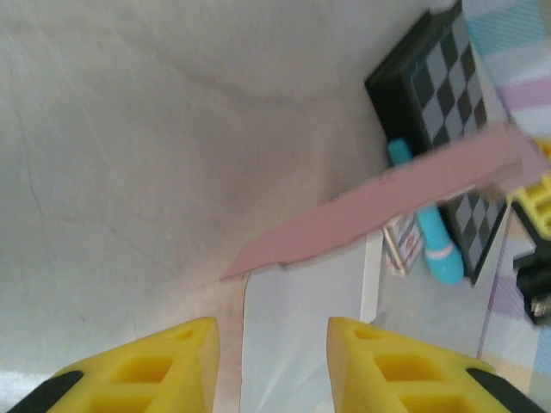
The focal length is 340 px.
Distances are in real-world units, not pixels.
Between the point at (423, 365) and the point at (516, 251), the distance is 86.5 centimeters.
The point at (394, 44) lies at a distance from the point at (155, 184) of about 33.4 centimeters.
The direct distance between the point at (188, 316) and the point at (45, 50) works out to 19.2 centimeters.
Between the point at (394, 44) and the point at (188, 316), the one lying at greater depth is the point at (394, 44).
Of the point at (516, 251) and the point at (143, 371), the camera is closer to the point at (143, 371).
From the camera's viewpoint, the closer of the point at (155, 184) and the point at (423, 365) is the point at (423, 365).
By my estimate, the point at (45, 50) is 18.4 centimeters from the camera.
